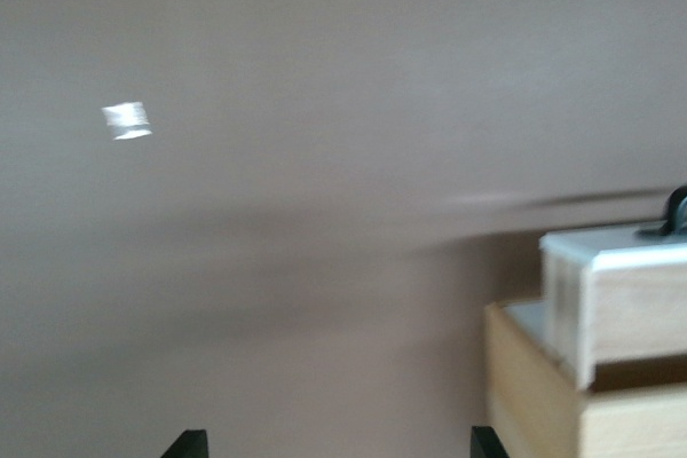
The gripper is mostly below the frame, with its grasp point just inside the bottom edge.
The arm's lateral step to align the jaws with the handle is 25 centimetres right.
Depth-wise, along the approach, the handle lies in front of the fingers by 18 centimetres.
